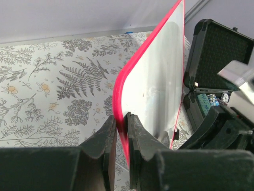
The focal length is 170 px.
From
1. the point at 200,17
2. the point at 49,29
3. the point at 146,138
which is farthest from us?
the point at 200,17

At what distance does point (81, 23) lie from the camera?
452mm

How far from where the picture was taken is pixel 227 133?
0.19 meters

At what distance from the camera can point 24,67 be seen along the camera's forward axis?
0.35m

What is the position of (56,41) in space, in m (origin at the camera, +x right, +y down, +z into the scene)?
(-0.172, -0.133, 0.416)

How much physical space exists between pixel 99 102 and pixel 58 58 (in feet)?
0.46

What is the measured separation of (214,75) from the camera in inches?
23.91

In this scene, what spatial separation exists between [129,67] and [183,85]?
466 millimetres

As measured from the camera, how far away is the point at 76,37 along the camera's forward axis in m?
0.45

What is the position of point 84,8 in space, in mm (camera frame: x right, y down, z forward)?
(-102, -208, 409)

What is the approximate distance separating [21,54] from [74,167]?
1.297 ft

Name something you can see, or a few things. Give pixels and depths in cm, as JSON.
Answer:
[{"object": "whiteboard", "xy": [152, 71], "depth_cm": 19.7}]

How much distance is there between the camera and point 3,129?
0.28 metres

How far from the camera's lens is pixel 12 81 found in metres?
0.32

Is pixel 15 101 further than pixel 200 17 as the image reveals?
No

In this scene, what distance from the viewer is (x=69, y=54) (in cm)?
41.7

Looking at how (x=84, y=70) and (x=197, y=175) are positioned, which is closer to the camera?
(x=197, y=175)

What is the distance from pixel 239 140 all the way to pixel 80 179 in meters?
0.19
